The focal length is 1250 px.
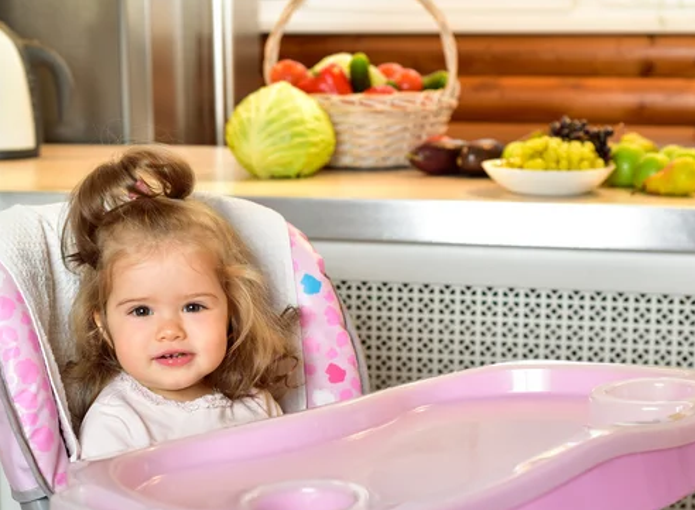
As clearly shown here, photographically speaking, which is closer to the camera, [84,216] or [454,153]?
[84,216]

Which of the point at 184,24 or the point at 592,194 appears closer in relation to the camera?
the point at 592,194

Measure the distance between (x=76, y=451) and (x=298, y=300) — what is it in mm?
339

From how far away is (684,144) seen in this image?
3876 millimetres

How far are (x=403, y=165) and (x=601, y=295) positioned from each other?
562 mm

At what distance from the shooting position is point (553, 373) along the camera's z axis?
1.29 metres

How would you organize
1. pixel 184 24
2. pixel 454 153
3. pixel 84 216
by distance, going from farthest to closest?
1. pixel 184 24
2. pixel 454 153
3. pixel 84 216

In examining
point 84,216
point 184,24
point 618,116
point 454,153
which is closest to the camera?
point 84,216

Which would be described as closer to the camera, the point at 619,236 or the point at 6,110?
the point at 619,236

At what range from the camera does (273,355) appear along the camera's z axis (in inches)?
58.3

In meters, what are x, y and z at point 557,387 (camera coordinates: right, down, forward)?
(0.22, 0.14, 1.29)

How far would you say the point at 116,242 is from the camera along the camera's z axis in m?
1.42

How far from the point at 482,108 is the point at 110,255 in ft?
9.01

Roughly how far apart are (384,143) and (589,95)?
193 cm

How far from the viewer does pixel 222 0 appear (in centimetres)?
335

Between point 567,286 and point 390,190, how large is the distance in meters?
0.32

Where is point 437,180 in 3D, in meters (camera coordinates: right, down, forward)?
(0.15, -0.13, 2.10)

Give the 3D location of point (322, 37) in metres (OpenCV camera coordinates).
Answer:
(-0.08, -0.73, 4.20)

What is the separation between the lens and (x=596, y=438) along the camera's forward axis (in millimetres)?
984

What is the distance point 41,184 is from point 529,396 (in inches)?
38.0

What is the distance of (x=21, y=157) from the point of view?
7.52ft

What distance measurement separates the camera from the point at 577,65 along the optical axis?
405cm

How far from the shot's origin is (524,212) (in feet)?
5.88
